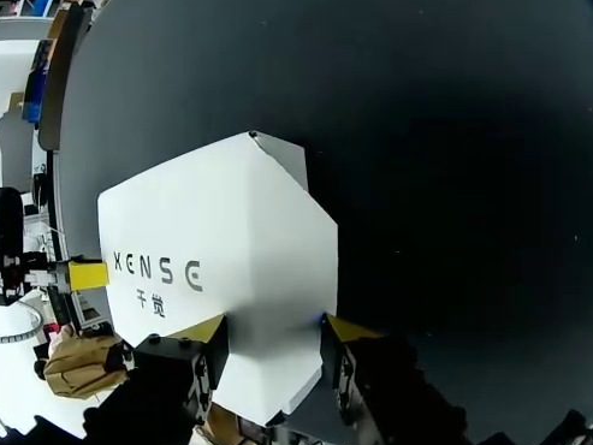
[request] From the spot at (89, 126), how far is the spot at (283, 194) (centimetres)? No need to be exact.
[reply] 41 centimetres.
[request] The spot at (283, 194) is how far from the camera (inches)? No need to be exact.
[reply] 4 inches.
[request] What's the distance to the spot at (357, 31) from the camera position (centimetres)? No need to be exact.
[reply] 10 centimetres.
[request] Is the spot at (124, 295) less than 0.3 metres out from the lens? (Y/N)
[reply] Y.
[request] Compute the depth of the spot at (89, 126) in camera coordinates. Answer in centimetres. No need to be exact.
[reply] 29 centimetres.
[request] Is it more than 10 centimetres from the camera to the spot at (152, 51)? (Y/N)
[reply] Y.
